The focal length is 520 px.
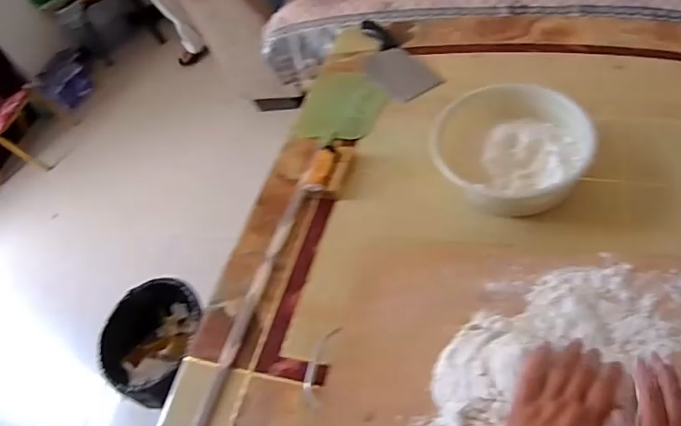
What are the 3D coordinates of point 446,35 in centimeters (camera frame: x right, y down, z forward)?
(20.3, -34.0, 93.2)

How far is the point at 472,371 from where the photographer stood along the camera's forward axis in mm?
451

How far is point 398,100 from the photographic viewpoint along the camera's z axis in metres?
0.861

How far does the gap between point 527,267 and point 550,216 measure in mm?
80

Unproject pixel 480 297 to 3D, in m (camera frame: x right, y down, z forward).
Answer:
(0.155, 0.090, 0.551)

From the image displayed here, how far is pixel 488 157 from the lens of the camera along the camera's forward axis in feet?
2.164

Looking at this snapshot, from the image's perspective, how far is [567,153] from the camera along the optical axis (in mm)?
620

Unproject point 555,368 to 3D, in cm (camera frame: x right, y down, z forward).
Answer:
(17.8, 12.2, 38.5)

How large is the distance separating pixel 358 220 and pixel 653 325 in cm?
40.7

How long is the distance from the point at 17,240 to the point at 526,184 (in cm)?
196.6

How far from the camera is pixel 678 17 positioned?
958 millimetres

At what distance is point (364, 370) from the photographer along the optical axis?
548mm

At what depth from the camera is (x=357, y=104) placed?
34.56 inches

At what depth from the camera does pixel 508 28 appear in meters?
0.897

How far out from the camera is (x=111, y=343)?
1.021 metres

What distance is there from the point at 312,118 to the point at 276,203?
0.195m
